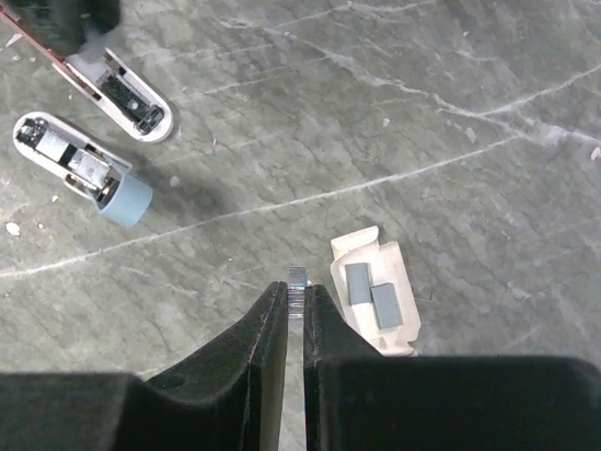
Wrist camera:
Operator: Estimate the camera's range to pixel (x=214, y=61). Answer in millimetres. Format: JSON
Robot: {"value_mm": 282}
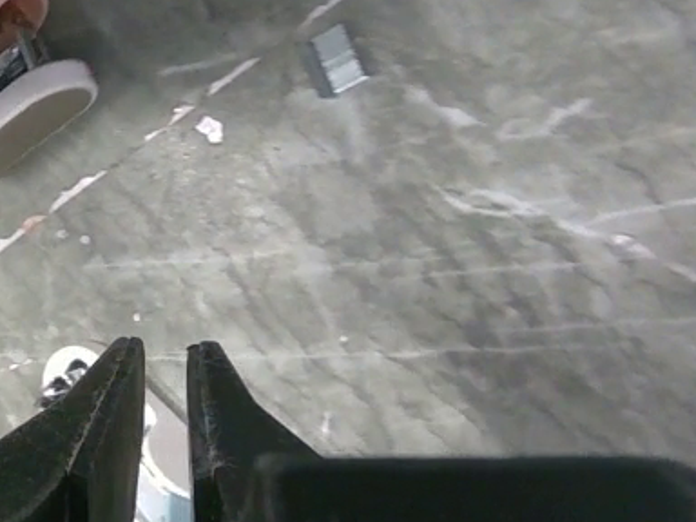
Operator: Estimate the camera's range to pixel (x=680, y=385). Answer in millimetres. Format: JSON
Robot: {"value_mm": 190}
